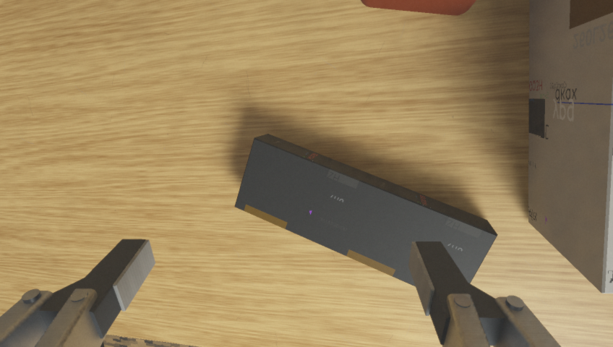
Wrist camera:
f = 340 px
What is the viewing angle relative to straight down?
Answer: Around 20°.
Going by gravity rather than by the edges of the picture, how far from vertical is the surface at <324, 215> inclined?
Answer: Around 90°.
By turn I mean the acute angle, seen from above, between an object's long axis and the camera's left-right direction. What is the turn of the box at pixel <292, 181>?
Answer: Around 19°.
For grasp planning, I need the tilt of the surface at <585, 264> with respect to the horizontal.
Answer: Around 90°.
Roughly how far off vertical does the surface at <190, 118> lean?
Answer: Around 90°.
